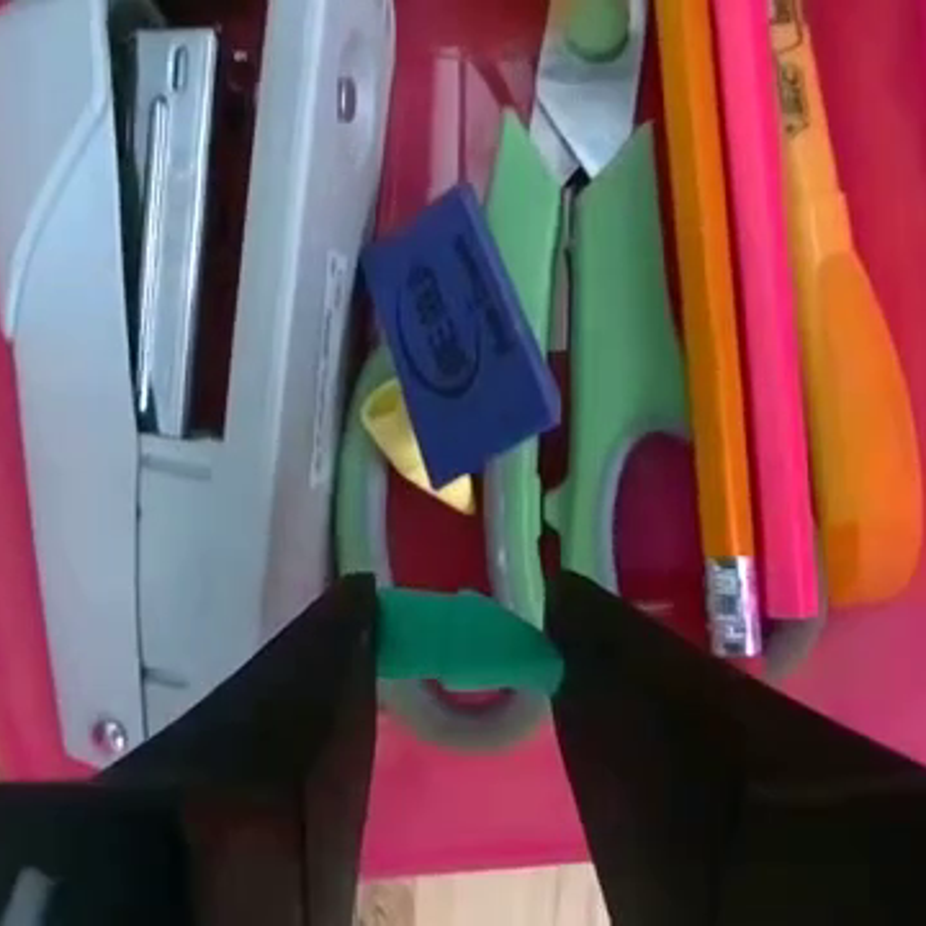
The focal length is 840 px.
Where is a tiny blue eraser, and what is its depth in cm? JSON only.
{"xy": [469, 361], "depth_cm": 11.7}
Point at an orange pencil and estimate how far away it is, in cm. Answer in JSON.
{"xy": [693, 75], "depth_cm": 11.9}
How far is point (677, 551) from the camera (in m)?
0.13
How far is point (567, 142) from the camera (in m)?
0.13
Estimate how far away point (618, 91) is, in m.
0.13
